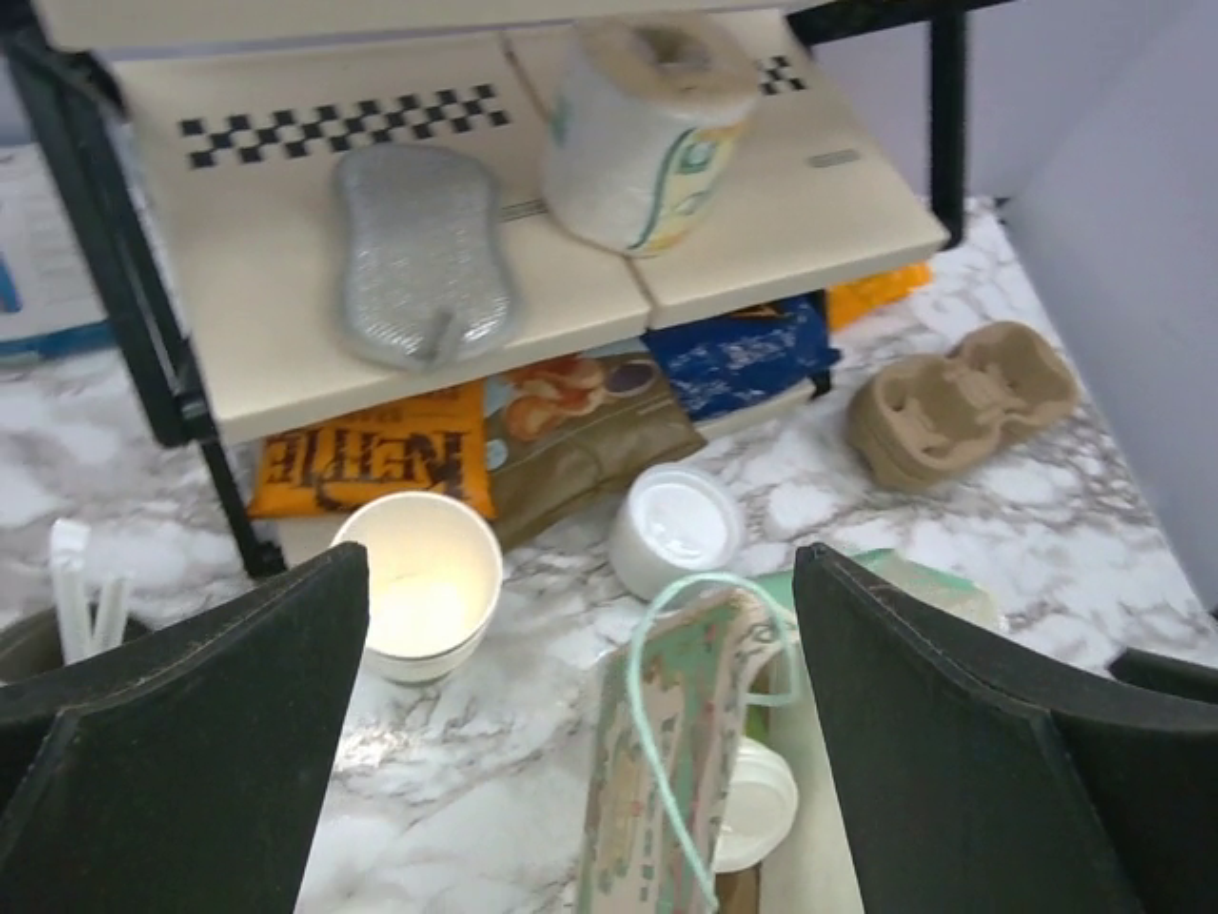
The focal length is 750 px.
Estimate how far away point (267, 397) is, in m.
0.343
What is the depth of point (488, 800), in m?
0.501
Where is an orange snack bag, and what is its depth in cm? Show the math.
Location: (421, 442)
Edge pixels: (265, 448), (484, 450)
Apparent span = sqrt((484 - 265)^2 + (450 - 448)^2) = 219 px
Physical span ≈ 15.0 cm
Distance = focal length * physical span / apparent span = 750 * 15.0 / 219 = 51.4 cm
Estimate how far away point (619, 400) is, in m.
0.585
